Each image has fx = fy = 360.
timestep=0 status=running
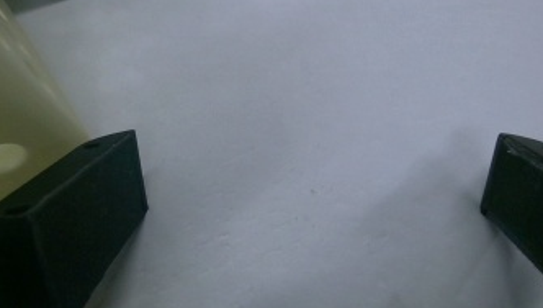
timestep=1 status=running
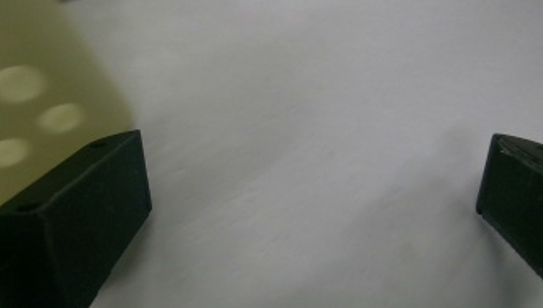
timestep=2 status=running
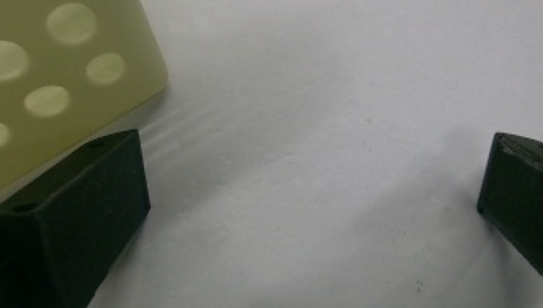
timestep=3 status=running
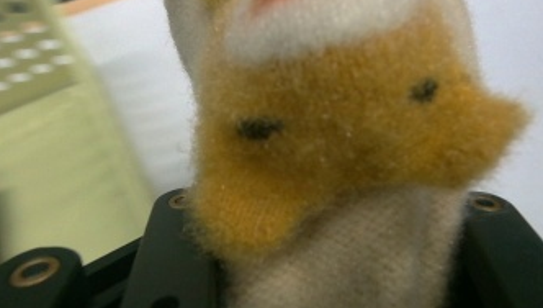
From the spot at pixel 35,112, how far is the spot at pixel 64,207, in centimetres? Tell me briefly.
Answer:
The distance is about 7.8 cm.
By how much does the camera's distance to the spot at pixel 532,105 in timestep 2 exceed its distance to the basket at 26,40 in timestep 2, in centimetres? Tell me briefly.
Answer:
Estimated 3.6 cm.
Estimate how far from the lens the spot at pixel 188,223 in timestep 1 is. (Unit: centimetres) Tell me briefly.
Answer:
10.1 cm, roughly.
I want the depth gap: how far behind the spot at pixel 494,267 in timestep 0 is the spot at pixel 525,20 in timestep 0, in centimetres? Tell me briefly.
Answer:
3.5 cm behind.
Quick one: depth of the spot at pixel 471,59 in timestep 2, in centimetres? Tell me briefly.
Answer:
The camera is 11.6 cm from the spot at pixel 471,59 in timestep 2.
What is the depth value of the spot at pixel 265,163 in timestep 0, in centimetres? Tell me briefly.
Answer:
Close to 10.2 cm.
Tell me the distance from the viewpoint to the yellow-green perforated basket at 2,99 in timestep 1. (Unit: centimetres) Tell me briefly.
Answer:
About 7.8 cm from the camera.
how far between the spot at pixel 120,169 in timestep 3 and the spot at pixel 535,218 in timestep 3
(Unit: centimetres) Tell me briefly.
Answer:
About 28.5 cm apart.
